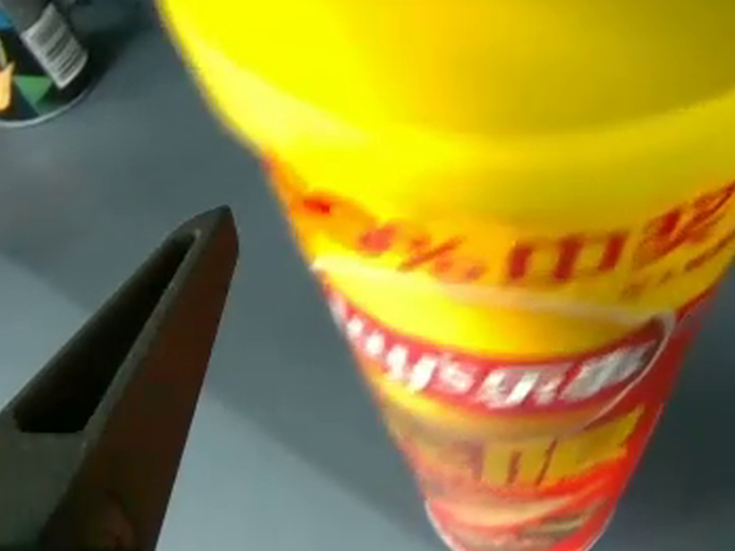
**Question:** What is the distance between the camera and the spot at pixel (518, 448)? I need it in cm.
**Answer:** 10.8 cm

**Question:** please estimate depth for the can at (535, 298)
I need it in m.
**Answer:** 0.067 m

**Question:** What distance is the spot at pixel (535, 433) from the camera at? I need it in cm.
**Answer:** 10.2 cm

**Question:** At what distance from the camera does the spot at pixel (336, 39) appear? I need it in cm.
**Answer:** 5.7 cm

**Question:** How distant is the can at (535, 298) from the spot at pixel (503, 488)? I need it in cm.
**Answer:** 7.4 cm

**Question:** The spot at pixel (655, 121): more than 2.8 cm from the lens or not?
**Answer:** yep

